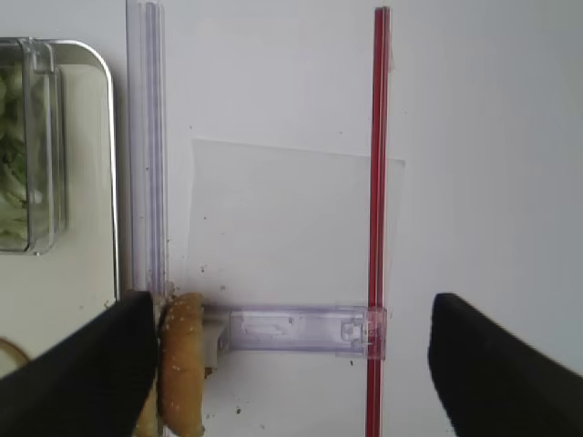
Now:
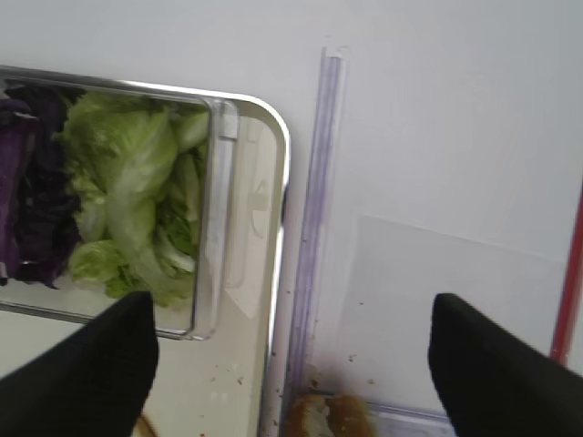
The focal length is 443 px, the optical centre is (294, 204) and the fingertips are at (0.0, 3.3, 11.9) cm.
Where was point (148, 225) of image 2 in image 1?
out of view
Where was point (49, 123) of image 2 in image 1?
out of view
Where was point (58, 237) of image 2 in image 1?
out of view
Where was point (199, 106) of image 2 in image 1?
[12, 48]
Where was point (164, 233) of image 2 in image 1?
[9, 169]
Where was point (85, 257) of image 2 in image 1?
out of view
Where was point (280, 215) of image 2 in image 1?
[113, 147]
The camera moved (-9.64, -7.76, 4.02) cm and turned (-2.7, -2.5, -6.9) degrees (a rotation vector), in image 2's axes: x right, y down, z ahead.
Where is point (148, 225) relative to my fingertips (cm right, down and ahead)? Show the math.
In image 1: out of view, so can't triangulate
Estimated depth: about 25.2 cm
Right of the camera = (x - centre x) * depth / focal length = (148 - 294) * 25.2 / 443 = -8.3 cm
Down from the camera = (y - centre y) * depth / focal length = (225 - 204) * 25.2 / 443 = 1.2 cm
Offset = (right, down, depth) - fingertips = (-8.3, 1.2, 25.2) - (0.0, 3.3, 11.9) = (-8.3, -2.1, 13.3) cm
Between the fingers? no
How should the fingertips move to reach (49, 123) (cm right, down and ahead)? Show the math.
In image 1: out of view, so can't triangulate
Estimated depth: about 25.7 cm
Right of the camera: about -14.0 cm
Down from the camera: about -4.7 cm
Offset = (right, down, depth) - fingertips = (-14.0, -4.7, 25.7) - (0.0, 3.3, 11.9) = (-14.0, -8.0, 13.8) cm
Between the fingers? no
